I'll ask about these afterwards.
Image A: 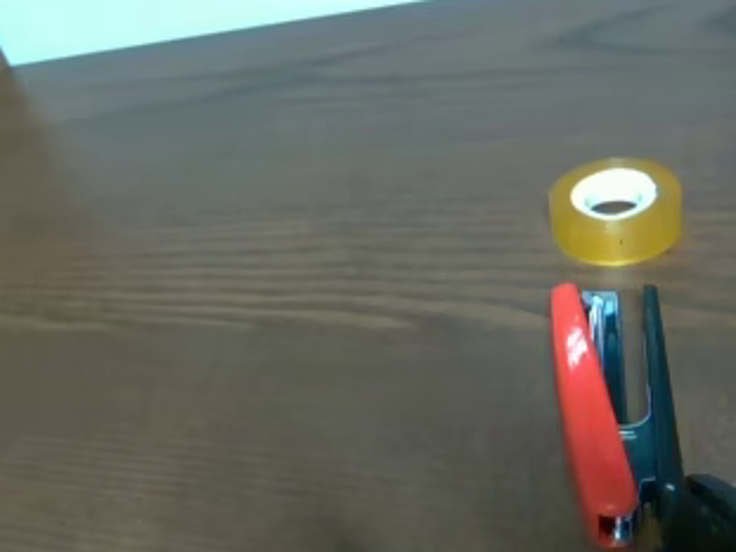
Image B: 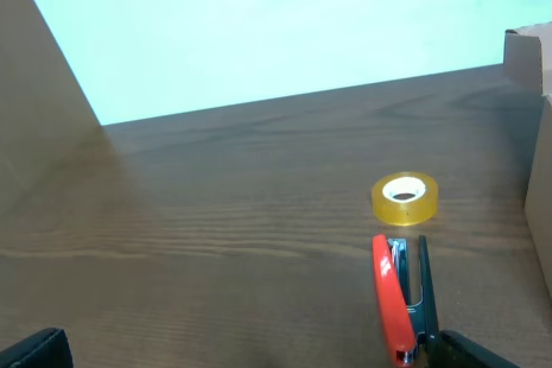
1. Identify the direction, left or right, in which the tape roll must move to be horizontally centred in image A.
left
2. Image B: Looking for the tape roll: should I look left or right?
right
